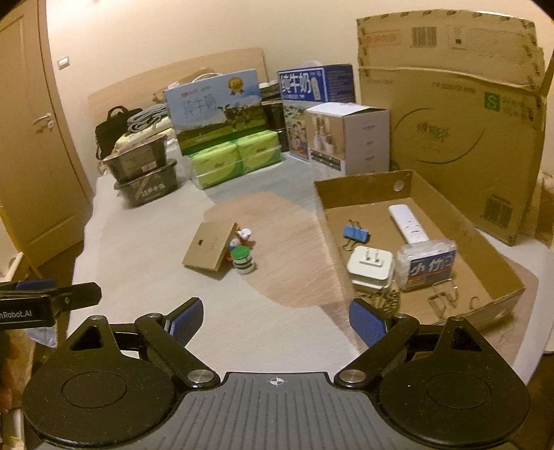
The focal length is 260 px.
Of the long white plastic remote near (409, 223) and the shallow brown open tray near (499, 256), the lower depth value goes to the shallow brown open tray.
Checking the blue label near (428, 265) against the blue metal binder clip near (356, 234), the one with less depth is the blue label.
The Euclidean distance from the long white plastic remote near (409, 223) to the white square plug adapter near (371, 267) measures 139 mm.
